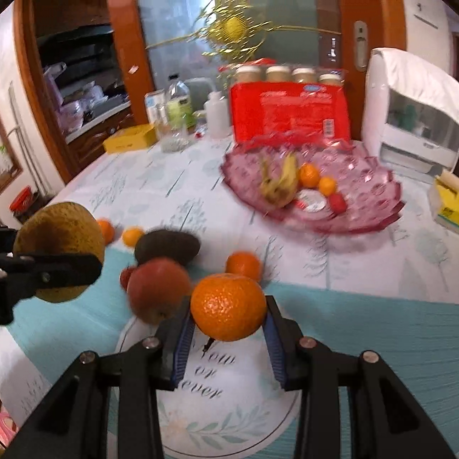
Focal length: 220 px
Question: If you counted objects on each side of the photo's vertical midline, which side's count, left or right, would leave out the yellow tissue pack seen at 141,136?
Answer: right

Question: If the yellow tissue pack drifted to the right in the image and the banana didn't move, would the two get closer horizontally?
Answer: yes

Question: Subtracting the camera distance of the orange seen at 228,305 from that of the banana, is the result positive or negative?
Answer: positive

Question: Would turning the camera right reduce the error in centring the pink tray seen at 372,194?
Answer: yes

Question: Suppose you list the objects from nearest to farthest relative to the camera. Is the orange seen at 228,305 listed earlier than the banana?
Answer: yes

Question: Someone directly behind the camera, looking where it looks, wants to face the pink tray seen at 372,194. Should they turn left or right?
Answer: right

